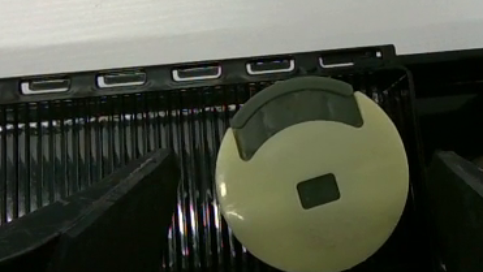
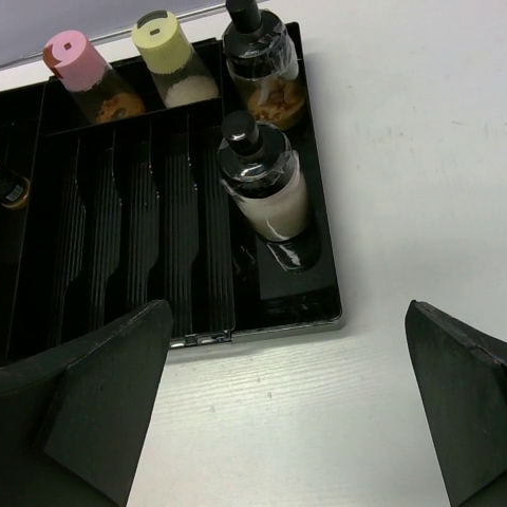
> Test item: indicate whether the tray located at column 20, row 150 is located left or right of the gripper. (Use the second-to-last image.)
To bring the tool in line with the tray located at column 20, row 150, nudge it left.
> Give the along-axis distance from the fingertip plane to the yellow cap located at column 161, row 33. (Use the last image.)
Along the gripper's pointing direction, the yellow cap located at column 161, row 33 lies ahead of the fingertips by 31.8 centimeters.
